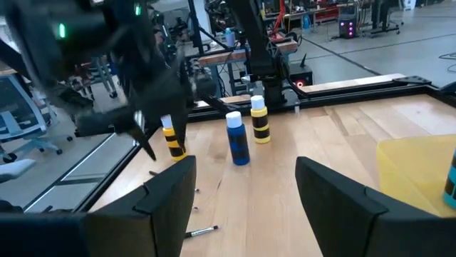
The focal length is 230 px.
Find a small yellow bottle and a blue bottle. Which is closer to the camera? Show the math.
Small yellow bottle: pixel (258, 111), depth: about 46.9 cm
Blue bottle: pixel (235, 126), depth: about 40.9 cm
Compare the depths: 40.9 < 46.9
Answer: blue bottle
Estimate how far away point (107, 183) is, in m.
0.47
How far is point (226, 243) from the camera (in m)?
0.29
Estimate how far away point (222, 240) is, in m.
0.30
